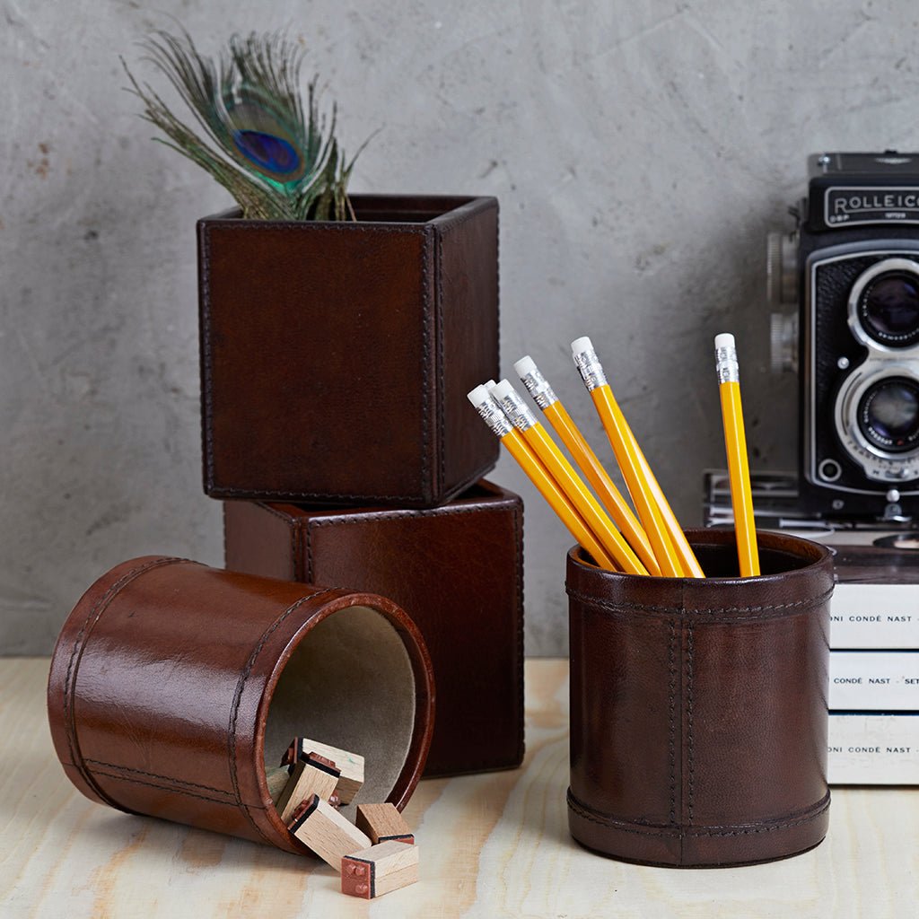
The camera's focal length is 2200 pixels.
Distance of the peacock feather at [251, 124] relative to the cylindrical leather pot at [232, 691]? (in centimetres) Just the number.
22.5
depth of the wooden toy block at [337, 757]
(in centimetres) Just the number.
73.0
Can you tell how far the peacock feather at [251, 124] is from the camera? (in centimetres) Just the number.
80.6
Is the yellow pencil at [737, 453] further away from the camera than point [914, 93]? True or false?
False.
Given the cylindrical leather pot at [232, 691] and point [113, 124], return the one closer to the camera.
cylindrical leather pot at [232, 691]
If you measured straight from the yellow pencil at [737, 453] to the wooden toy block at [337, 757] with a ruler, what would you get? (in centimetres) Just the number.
16.6
